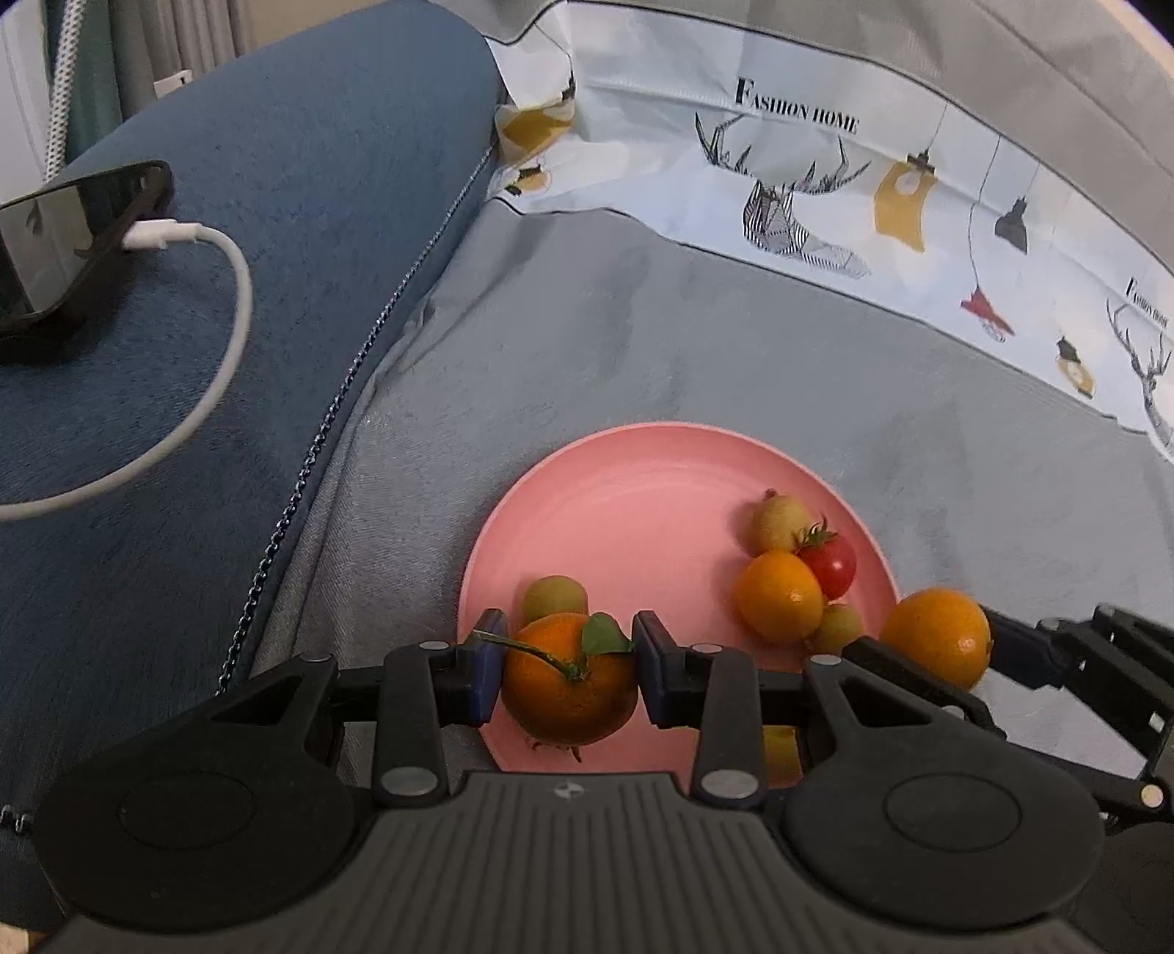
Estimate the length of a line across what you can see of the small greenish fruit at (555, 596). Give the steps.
True size: about 2.7 cm
Opposite edges: (518, 604), (586, 591)
Size in pixels = sqrt((586 - 518)^2 + (604 - 591)^2) = 69 px
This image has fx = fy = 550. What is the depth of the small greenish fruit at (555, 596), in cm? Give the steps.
Distance from the camera = focal length * true size / size in pixels = 550 * 2.7 / 69 = 21.5 cm
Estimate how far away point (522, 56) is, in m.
0.339
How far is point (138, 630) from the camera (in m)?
0.113
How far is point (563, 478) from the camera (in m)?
0.240
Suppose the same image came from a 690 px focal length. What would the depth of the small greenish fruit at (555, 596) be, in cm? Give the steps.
Distance from the camera = focal length * true size / size in pixels = 690 * 2.7 / 69 = 27.0 cm
